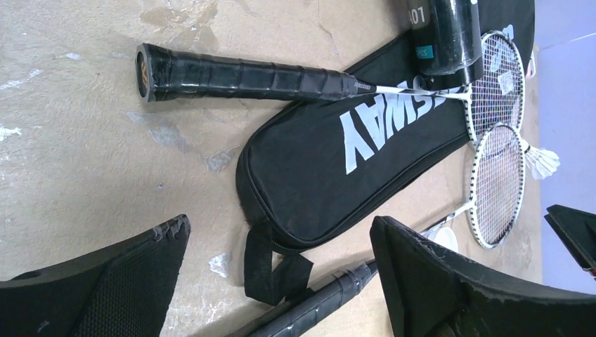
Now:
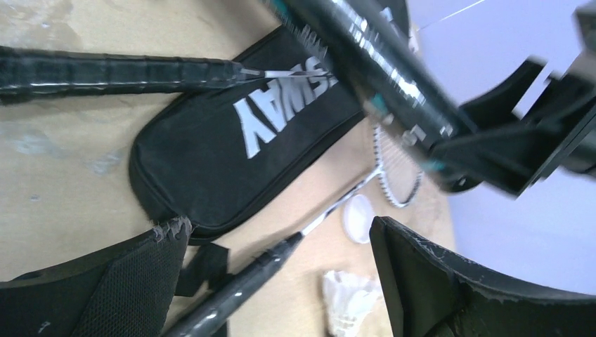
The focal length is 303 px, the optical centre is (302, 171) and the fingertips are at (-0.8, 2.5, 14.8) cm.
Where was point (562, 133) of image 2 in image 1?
out of view
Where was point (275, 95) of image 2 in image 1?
[379, 111]
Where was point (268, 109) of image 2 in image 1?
[370, 125]
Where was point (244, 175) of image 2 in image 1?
[339, 190]
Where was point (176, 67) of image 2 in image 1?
[298, 76]
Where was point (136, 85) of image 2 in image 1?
[261, 91]
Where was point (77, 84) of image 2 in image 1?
[214, 86]
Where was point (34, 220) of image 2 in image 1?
[157, 205]
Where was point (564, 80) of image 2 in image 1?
out of view
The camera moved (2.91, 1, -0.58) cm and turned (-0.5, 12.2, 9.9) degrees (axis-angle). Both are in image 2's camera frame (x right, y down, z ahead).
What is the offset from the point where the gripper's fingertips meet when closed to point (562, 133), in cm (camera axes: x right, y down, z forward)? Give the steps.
Match in image 1: out of view, so can't triangulate
Estimated depth ≈ 22.8 cm
Right of the camera ≈ 19.9 cm
Down from the camera ≈ -2.9 cm
From the fingertips = (right, down, depth) - fingertips = (19.9, -2.9, 22.8) - (-0.8, 2.5, 14.8) = (20.7, -5.4, 8.0) cm
Between the fingers? no
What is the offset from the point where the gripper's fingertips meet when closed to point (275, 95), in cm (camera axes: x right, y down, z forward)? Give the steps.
Match in image 1: (379, 111)
Lens distortion: small
Without the rotation = (379, 111) rotated by (0.5, -12.2, -9.9) degrees = (302, 103)
Parallax in x = 302 - 275 = 27 px
Pixels from centre = 302 - 302 = 0 px
Depth = (focal length × move right - pixels from centre × move ahead) / parallax = (303 × 2.91 - 0 × (-0.58)) / 27 = (881.73 - 0) / 27 = 881.73 / 27 = 32.7 cm
Right of the camera = (x - centre x) × depth / focal length = (275 - 302) × 32.7 / 303 = -2.9 cm
Down from the camera = (y - centre y) × depth / focal length = (95 - 171) × 32.7 / 303 = -8.2 cm
From the fingertips = (right, down, depth) - fingertips = (-2.9, -8.2, 32.7) - (-0.8, 2.5, 14.8) = (-2.1, -10.7, 17.9) cm
Between the fingers? no
